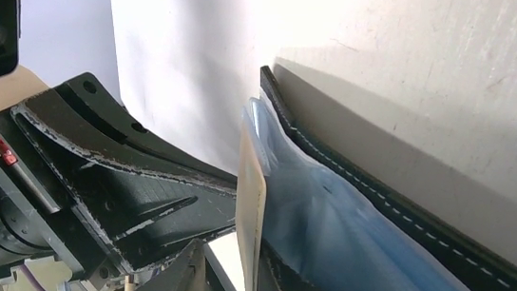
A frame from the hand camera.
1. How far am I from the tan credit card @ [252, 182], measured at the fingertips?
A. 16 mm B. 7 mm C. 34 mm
C.
